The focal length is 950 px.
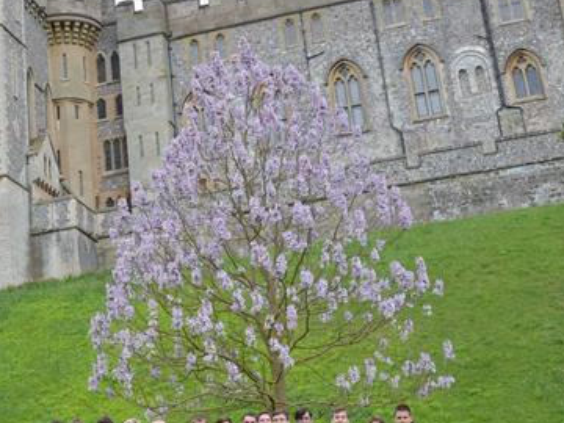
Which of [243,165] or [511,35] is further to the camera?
[511,35]

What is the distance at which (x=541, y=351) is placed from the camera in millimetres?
23009

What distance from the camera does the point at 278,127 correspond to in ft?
54.5

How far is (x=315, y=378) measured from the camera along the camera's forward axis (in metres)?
23.4

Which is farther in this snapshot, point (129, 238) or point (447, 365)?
point (447, 365)

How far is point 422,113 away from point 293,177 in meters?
29.3

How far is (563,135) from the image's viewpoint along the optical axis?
35.5 metres

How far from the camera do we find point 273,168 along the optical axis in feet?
54.3

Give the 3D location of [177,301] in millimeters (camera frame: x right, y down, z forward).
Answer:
(-1748, 1506, 15930)

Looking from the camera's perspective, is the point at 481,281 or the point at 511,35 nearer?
the point at 481,281

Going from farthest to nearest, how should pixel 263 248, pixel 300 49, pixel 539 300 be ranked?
pixel 300 49 > pixel 539 300 > pixel 263 248

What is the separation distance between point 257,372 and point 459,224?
13.2 m

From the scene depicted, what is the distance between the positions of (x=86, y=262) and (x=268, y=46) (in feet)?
48.9

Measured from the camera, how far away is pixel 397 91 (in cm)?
4523

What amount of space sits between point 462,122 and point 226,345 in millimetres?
29812

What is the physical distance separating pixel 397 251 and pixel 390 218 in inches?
556

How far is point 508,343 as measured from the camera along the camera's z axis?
78.0 feet

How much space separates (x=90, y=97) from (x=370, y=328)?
3514 centimetres

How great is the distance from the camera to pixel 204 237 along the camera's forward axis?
1734cm

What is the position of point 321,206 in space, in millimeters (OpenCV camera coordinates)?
(690, -103, 17363)

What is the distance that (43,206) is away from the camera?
131 ft

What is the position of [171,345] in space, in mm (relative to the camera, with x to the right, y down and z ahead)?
(-2313, 2793, 19894)

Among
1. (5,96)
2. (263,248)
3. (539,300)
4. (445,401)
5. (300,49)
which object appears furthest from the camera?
(300,49)
